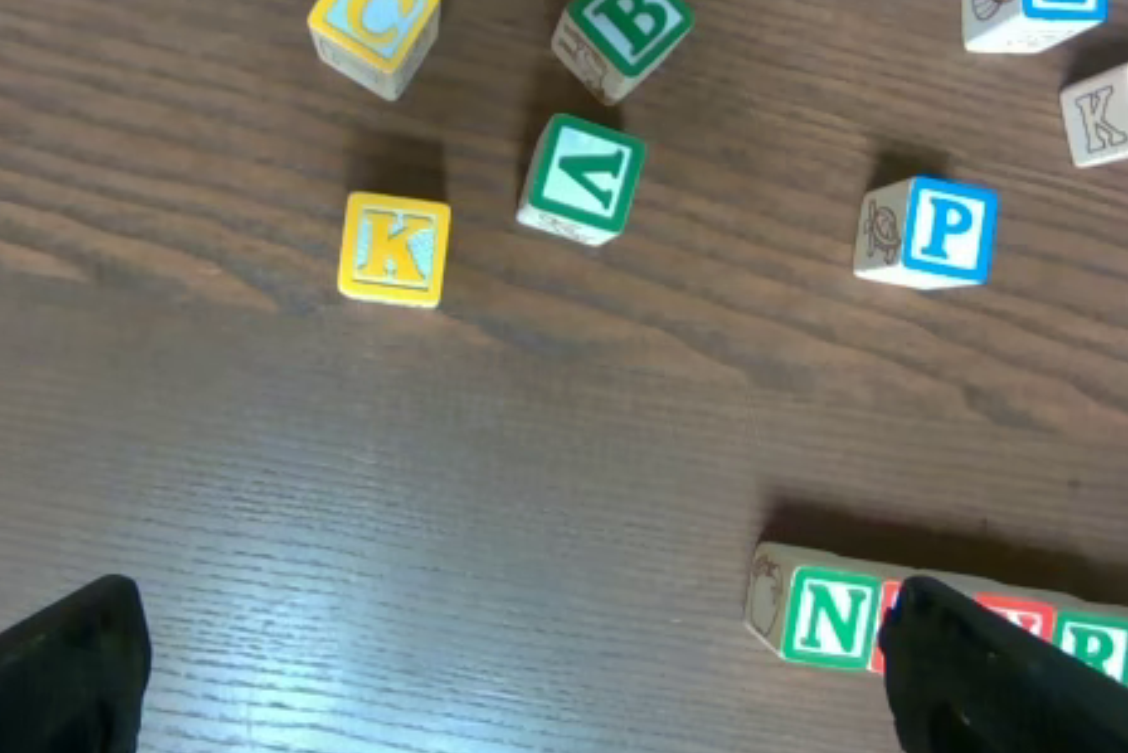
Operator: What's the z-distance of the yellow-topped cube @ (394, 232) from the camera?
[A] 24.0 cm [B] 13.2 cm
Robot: A
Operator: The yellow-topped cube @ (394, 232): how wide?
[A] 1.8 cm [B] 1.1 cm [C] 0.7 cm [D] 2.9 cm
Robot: D
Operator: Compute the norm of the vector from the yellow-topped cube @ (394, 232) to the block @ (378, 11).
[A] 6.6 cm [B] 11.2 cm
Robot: A
